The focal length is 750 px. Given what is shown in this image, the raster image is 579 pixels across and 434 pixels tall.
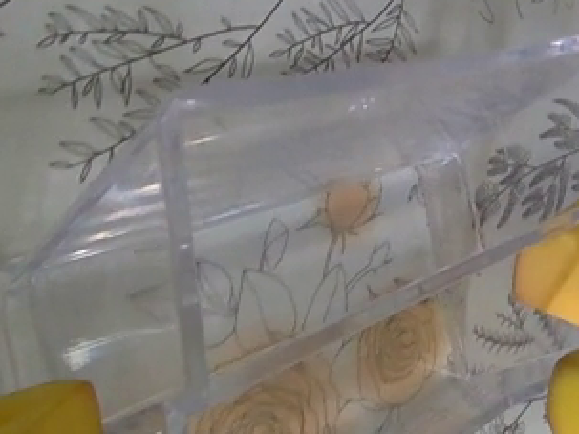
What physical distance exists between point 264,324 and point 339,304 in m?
0.02

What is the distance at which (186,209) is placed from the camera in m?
0.15

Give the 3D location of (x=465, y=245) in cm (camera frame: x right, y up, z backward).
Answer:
(4.8, -0.8, -19.9)

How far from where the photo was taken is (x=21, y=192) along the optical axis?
0.427 ft

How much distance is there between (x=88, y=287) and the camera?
5.43 inches

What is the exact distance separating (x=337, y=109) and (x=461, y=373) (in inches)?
3.16

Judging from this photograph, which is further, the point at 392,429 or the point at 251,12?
the point at 392,429

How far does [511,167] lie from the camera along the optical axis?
211 mm

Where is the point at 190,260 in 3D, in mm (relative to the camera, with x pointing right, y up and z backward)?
(-19, -8, -151)

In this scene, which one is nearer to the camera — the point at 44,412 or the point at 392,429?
the point at 44,412

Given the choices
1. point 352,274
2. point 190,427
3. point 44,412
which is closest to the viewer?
point 44,412

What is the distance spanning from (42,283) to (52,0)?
1.92 inches

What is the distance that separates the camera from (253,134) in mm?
159

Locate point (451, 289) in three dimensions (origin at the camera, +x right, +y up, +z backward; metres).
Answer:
(0.043, -0.019, -0.195)

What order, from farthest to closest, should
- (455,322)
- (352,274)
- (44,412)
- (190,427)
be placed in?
(455,322) > (352,274) > (190,427) > (44,412)

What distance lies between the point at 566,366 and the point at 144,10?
0.328 ft

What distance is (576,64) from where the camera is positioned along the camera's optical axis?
23.2 centimetres

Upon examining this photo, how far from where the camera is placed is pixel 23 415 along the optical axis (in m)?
0.09

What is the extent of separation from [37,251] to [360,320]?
0.247 feet

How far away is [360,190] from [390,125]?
1.9cm

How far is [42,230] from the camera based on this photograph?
0.434 ft

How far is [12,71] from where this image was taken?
0.13 m

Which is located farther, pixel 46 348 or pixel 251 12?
pixel 251 12
